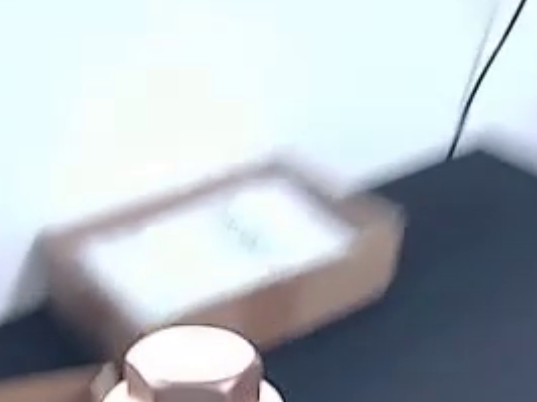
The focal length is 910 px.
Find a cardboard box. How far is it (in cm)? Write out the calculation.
Location: (256, 252)
Endpoints: (64, 319), (400, 213)
Size in the image = sqrt((400 - 64)^2 + (319 - 213)^2) = 352 px
Real size: about 23.5 cm
Distance = focal length * real size / size in the image = 910 * 23.5 / 352 = 60.8 cm
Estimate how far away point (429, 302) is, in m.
0.64
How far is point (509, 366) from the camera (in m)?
0.59
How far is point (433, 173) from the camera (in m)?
0.81
